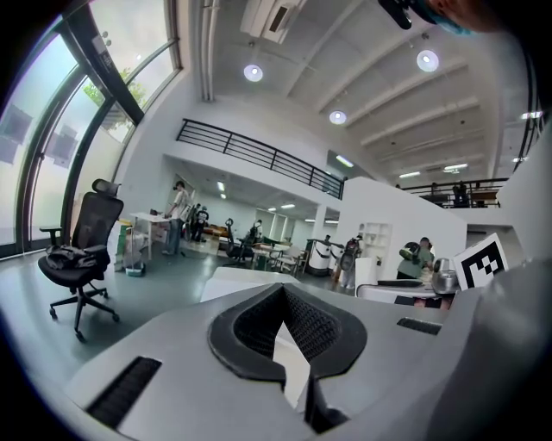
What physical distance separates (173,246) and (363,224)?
5059mm

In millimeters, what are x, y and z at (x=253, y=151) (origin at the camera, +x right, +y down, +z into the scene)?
(-798, -2118, 3724)

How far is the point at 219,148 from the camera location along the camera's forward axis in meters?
3.402

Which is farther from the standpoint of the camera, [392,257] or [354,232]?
[354,232]

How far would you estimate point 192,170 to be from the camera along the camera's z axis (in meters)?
4.361

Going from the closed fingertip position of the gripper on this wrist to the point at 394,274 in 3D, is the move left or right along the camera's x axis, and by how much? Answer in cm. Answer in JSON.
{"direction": "right", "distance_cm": 284.1}

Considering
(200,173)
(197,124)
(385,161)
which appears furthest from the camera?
(385,161)

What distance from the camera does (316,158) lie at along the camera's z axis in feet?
14.942

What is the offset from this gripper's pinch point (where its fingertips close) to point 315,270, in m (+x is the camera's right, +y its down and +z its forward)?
(1.020, 1.387, 3.382)

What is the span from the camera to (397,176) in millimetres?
6258

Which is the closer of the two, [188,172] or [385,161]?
[188,172]

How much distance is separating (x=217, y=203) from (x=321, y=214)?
5284 mm

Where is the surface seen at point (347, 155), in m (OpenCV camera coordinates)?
(2.990, -2.819, 5.017)

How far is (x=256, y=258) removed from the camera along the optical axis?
3522 mm

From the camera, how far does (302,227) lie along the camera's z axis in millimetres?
7411

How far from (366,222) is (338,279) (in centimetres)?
191.3

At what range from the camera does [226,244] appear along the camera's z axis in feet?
10.582

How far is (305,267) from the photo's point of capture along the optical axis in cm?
366.0

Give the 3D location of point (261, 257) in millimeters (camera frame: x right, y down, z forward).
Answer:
(-428, 941, 3157)

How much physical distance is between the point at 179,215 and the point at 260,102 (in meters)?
4.543

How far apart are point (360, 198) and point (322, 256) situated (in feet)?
7.782

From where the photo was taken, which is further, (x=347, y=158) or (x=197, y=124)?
(x=347, y=158)

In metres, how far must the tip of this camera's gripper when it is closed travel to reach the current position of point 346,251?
3.418

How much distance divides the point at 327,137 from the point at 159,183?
6.162m

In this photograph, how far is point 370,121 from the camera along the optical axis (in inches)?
152.62

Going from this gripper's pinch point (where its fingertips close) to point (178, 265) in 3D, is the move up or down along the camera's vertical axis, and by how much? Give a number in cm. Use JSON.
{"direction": "down", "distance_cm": 80.1}

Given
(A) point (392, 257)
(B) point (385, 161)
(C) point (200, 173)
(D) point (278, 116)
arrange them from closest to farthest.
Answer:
(A) point (392, 257), (D) point (278, 116), (C) point (200, 173), (B) point (385, 161)
